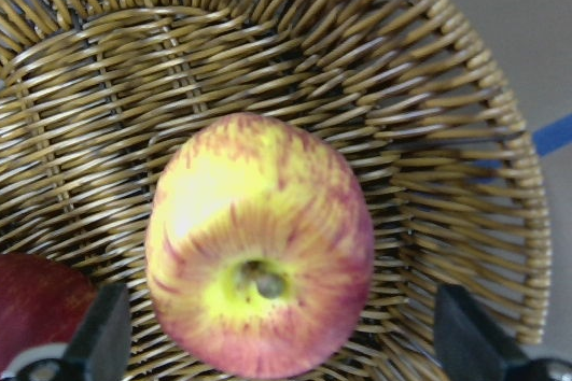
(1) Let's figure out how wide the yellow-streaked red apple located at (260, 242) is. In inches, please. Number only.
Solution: 2.7
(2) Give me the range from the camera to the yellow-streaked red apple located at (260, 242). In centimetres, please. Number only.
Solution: 14.1
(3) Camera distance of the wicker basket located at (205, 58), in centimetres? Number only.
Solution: 19.1
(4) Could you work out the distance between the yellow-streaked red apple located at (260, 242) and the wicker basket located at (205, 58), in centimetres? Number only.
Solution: 7.9
